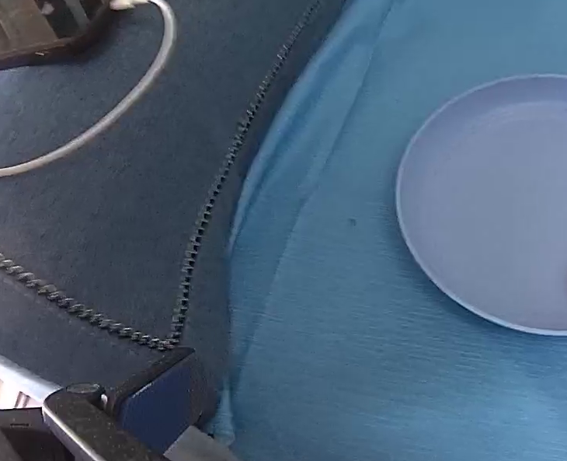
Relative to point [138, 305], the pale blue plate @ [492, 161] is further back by two inches.
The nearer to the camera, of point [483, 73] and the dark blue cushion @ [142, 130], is the dark blue cushion @ [142, 130].
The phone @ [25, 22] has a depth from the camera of thirteen inches.
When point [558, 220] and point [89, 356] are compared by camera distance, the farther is point [558, 220].
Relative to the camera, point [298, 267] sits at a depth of fifteen inches.
